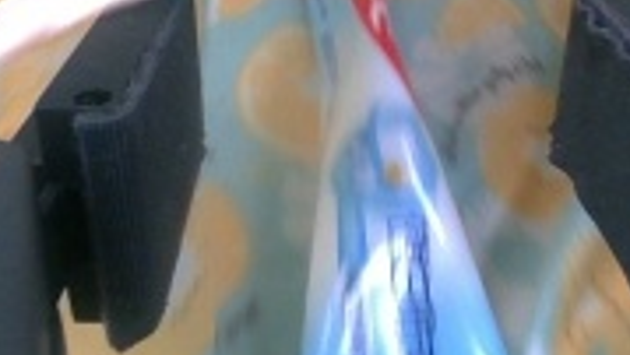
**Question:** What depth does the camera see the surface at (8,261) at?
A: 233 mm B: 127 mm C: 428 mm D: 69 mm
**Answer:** D: 69 mm

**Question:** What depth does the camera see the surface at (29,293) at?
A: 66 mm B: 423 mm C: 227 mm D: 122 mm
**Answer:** A: 66 mm

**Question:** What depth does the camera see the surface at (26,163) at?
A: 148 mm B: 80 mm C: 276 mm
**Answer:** B: 80 mm

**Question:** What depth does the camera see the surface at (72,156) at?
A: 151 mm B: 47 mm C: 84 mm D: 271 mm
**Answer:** C: 84 mm

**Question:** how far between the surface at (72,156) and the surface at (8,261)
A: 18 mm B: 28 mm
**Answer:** A: 18 mm

